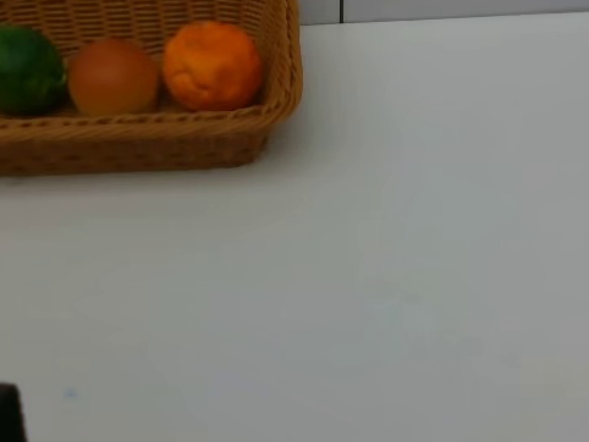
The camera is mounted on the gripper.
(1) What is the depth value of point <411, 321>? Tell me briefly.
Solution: 0.451 m, roughly.
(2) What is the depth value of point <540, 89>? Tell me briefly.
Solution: 0.604 m, roughly.
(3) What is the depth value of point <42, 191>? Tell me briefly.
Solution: 0.540 m, roughly.
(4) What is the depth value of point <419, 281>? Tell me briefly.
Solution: 0.472 m, roughly.
